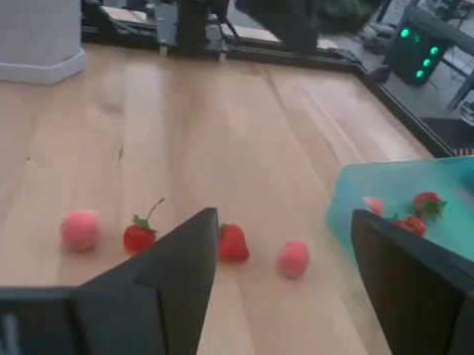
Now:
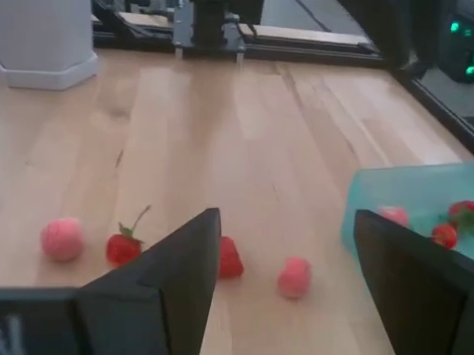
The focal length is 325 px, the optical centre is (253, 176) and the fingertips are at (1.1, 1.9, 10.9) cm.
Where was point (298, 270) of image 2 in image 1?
[296, 253]
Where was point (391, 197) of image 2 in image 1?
[369, 189]
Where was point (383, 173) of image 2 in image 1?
[362, 169]
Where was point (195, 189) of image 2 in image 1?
[193, 181]
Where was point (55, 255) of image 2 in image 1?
[75, 245]
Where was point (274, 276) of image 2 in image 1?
[275, 259]
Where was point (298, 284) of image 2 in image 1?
[297, 265]
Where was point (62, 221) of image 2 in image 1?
[79, 213]
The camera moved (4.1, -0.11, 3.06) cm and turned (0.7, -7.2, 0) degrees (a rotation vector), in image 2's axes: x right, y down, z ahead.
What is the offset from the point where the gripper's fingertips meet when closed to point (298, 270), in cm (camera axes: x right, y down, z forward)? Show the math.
Same point in image 1: (296, 253)
Lens distortion: small
Corrected for the turn = (296, 253) rotated by (-0.7, 7.2, 0) degrees = (339, 259)
Disparity in x = 339 - 298 = 41 px
Pixels from centre = 339 - 253 = 86 px
Depth = (focal length · move right - pixels from centre · move ahead) / disparity = (325 · 4.1 - 86 · 3.06) / 41 = (1332.5 - 263.16) / 41 = 1069.34 / 41 = 26.1 cm
Right of the camera ≈ 3.6 cm
Down from the camera ≈ 7.7 cm
Offset = (right, down, depth) - fingertips = (3.6, 7.7, 26.1) - (1.1, 1.9, 10.9) = (2.5, 5.8, 15.2) cm
Between the fingers? no
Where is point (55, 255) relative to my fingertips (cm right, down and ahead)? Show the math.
Same point in image 1: (75, 245)
Lens distortion: small
Corrected for the turn = (75, 245) rotated by (-0.7, 7.2, 0) degrees = (125, 245)
Disparity in x = 125 - 55 = 70 px
Pixels from centre = 125 - 253 = -128 px
Depth = (focal length · move right - pixels from centre · move ahead) / disparity = (325 · 4.1 - (-128) · 3.06) / 70 = (1332.5 - (-391.68)) / 70 = 1724.18 / 70 = 24.6 cm
Right of the camera ≈ -15.2 cm
Down from the camera ≈ 6.1 cm
Offset = (right, down, depth) - fingertips = (-15.2, 6.1, 24.6) - (1.1, 1.9, 10.9) = (-16.3, 4.2, 13.7) cm
Between the fingers? no
